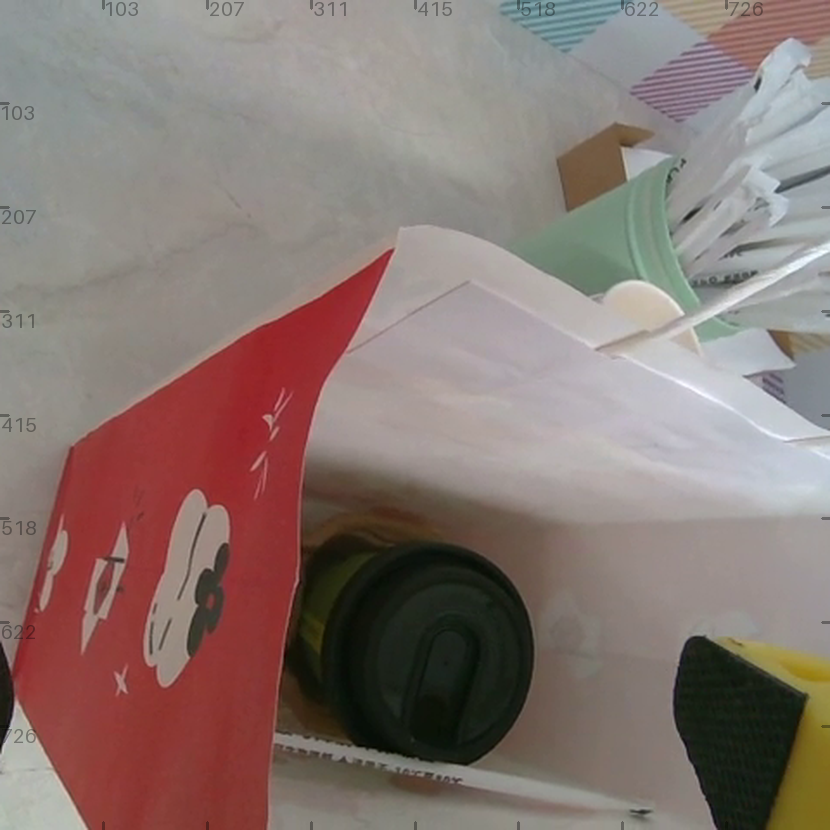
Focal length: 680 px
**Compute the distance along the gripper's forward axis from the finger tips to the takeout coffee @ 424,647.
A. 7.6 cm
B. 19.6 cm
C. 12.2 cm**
C.

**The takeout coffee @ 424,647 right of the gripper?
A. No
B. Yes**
B.

